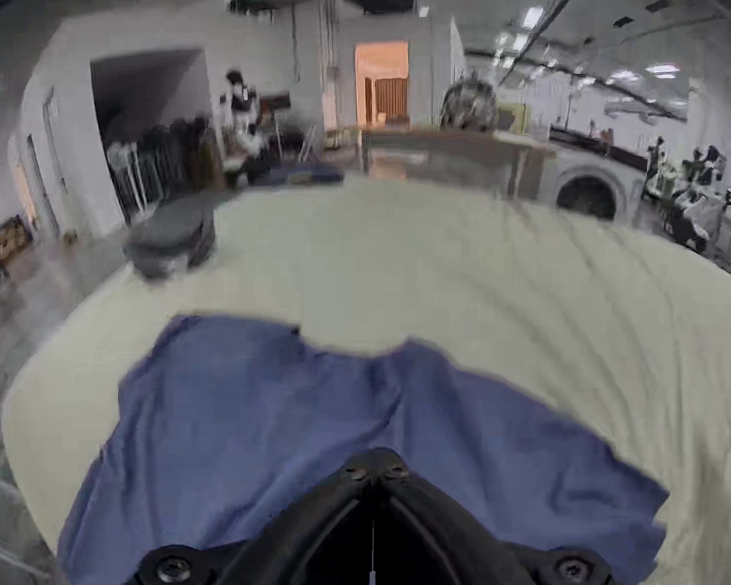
Identify whichever of the surface at column 276, row 252 and the surface at column 553, row 360 lies farther from the camera. Reply in plain English.
Answer:
My answer is the surface at column 276, row 252.
Identify whichever of the surface at column 177, row 447 and the surface at column 298, row 192 lies farther from the camera. Reply in plain English.
Answer:
My answer is the surface at column 298, row 192.
Identify whichever of the surface at column 534, row 356 and the surface at column 171, row 158 lies farther from the camera. Reply in plain English.
Answer:
My answer is the surface at column 171, row 158.
What's the camera's distance to the surface at column 577, row 362? No need to be exact. Reply in plain English.
Answer:
0.28 m from the camera.
